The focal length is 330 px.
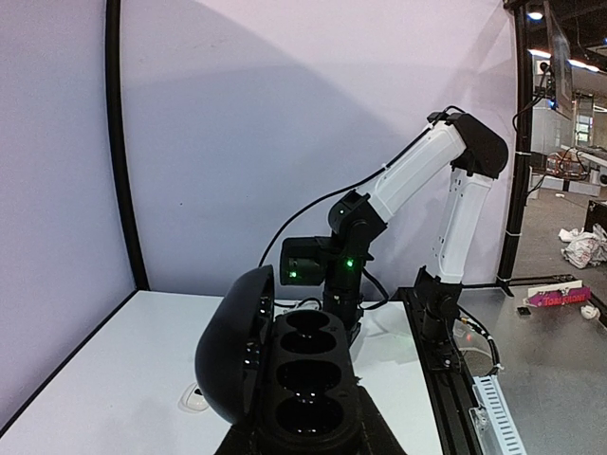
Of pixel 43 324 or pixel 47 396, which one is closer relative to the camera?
pixel 47 396

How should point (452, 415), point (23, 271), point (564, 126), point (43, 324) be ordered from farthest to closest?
point (564, 126)
point (43, 324)
point (23, 271)
point (452, 415)

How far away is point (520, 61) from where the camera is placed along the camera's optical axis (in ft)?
1.84

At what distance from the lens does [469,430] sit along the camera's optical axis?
0.37 metres

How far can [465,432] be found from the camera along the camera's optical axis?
36.6cm

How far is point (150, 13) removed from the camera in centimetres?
64.0

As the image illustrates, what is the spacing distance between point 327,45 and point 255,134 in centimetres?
26.0

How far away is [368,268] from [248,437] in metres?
0.76

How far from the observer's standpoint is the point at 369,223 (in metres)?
0.45

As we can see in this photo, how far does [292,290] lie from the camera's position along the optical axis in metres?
0.77

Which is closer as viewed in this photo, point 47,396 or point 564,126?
point 47,396

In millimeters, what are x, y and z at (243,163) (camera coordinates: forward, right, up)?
(743, -123, 152)

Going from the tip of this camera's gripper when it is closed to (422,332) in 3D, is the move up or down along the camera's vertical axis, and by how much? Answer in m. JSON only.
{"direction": "down", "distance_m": 0.148}

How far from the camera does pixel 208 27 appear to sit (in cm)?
64.4

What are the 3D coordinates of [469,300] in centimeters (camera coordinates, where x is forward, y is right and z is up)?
(69.9, 42.1, -17.4)

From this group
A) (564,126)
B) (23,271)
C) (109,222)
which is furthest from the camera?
(109,222)

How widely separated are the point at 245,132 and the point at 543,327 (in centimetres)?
81.3

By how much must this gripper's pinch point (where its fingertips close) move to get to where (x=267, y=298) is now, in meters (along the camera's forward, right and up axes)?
(0.012, -0.012, 0.032)

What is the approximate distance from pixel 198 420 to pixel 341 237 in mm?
358

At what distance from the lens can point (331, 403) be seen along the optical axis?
0.236 ft

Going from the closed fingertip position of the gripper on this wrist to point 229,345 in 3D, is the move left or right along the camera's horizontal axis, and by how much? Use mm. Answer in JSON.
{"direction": "left", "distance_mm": 20}

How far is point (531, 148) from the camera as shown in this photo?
60.3cm

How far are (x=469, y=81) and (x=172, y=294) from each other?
905 millimetres

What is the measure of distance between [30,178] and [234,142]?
46.2cm

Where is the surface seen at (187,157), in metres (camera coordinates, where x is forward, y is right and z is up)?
(0.754, -0.266, 0.174)

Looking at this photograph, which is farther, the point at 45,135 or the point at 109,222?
the point at 109,222

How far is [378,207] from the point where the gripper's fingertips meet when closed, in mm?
384
